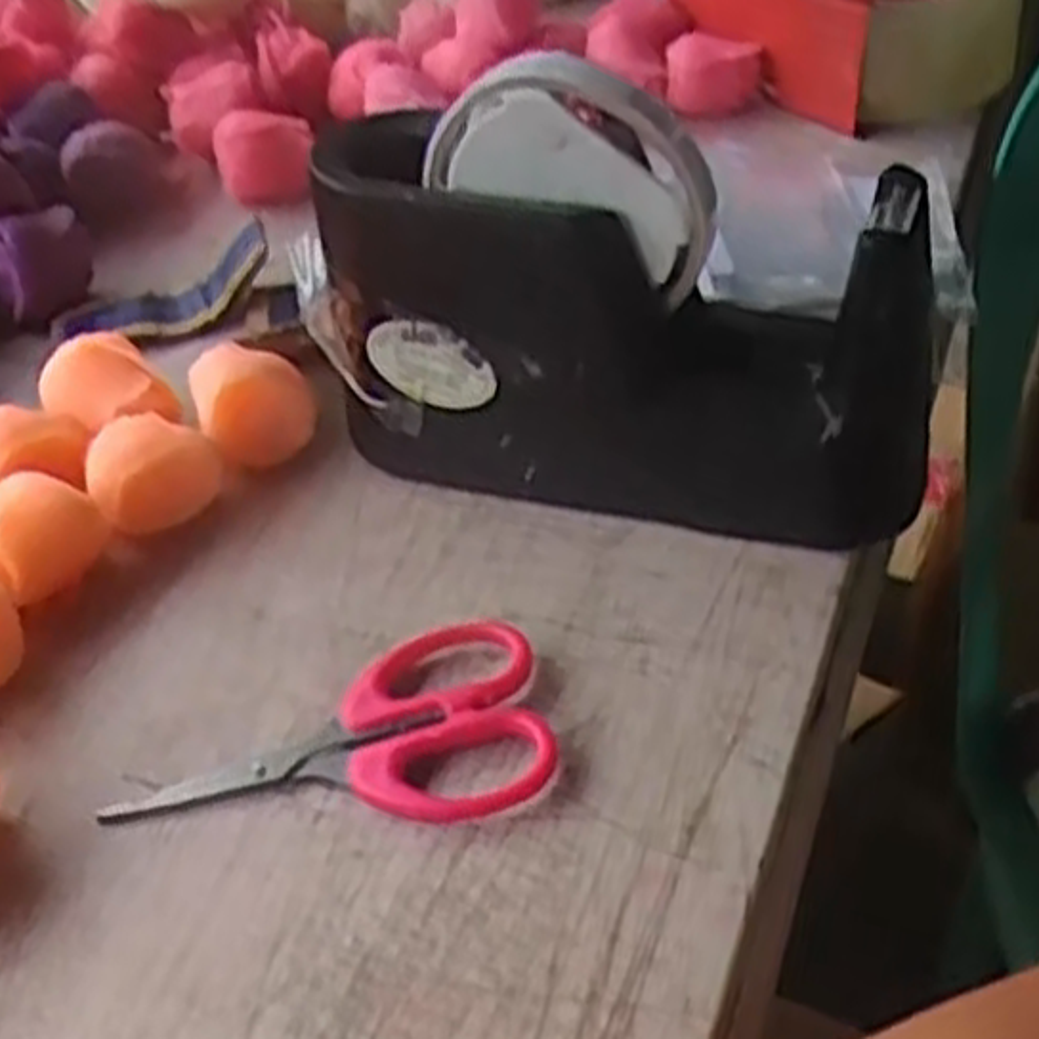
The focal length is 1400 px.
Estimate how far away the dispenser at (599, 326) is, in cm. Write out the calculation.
Endpoints: (331, 306), (933, 306)
True size ≈ 17.9 cm
Apparent size = 933 − 331 = 602 px
Depth = focal length × true size ÷ apparent size = 1400 × 17.9 ÷ 602 = 41.6 cm
